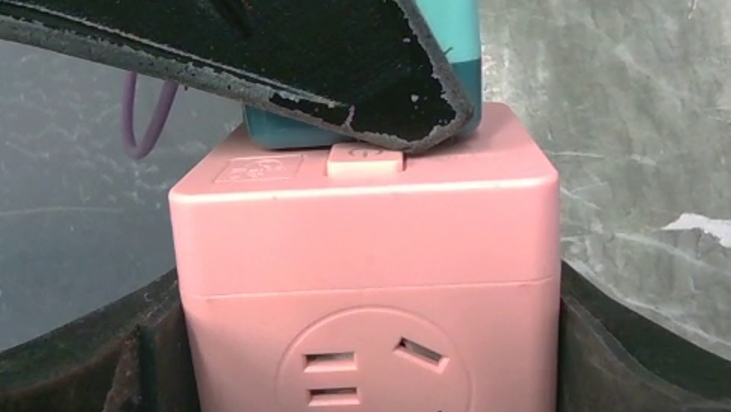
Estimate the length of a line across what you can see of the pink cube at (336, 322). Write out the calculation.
True size: about 5.7 cm
Edge pixels: (190, 338), (558, 298)
Size in the image = sqrt((558 - 190)^2 + (338 - 298)^2) = 370 px
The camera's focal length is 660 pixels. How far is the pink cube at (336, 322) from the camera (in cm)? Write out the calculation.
Distance from the camera = focal length * true size / size in the image = 660 * 5.7 / 370 = 10.2 cm
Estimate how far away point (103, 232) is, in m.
0.441
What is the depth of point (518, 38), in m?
0.334
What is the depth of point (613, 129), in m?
0.312
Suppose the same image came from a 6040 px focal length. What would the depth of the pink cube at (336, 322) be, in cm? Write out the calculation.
Distance from the camera = focal length * true size / size in the image = 6040 * 5.7 / 370 = 93.0 cm
